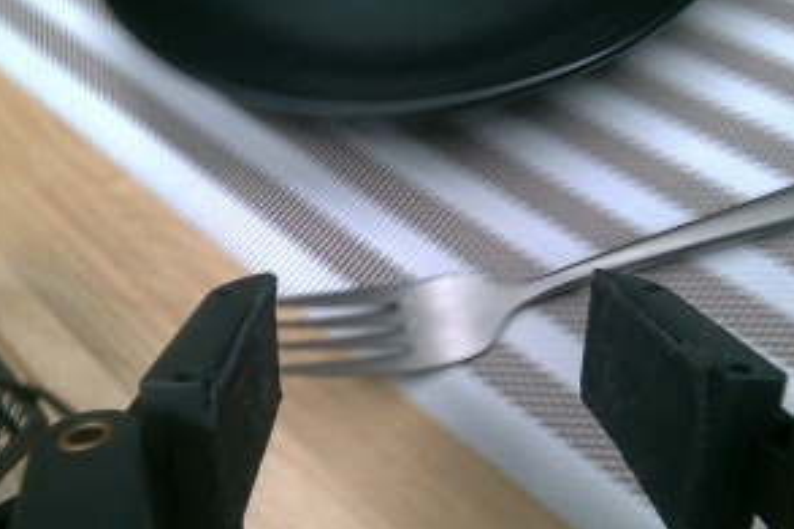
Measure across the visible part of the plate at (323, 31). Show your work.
Actual span ≈ 14.0 cm
Edges: (131, 32), (654, 32)
Apparent span = 654 - 131 = 523 px
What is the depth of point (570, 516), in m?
0.130
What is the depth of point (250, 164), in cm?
17.9
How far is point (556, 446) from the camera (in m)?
0.136
